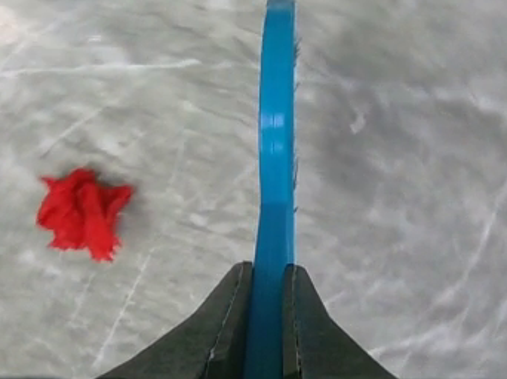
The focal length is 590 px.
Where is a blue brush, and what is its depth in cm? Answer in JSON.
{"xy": [280, 82], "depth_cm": 15.3}
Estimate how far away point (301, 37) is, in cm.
26.8
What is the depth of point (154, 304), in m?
0.32
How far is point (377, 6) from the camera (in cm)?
26.6
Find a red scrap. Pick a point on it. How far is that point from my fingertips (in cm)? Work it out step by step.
Where the fingertips would meet: at (268, 276), depth ≈ 14.9 cm
Red scrap: at (79, 210), depth ≈ 27.7 cm
Ahead = object depth − fingertip depth = 27.7 − 14.9 = 12.8 cm
Right of the fingertips ≈ -9.5 cm
Down from the fingertips ≈ -1.5 cm
Total distance = √(ahead² + right² + down²) = √(12.8² + (-9.5)² + (-1.5)²) = 16.0 cm
